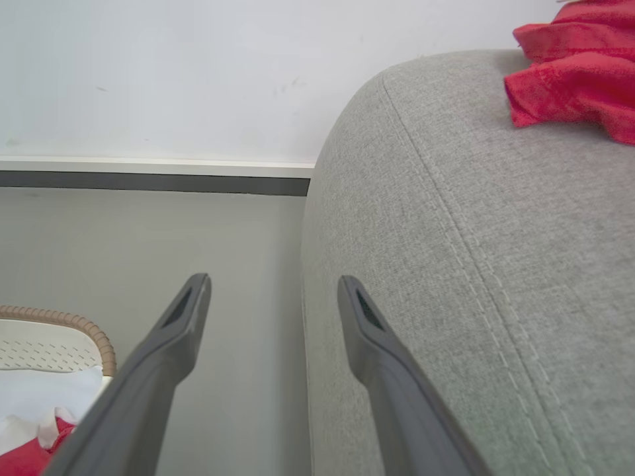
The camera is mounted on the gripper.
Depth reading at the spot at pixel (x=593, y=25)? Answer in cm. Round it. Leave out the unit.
16
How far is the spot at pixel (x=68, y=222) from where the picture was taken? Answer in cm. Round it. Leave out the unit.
53
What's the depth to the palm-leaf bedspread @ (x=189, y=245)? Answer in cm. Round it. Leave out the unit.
no palm-leaf bedspread in view
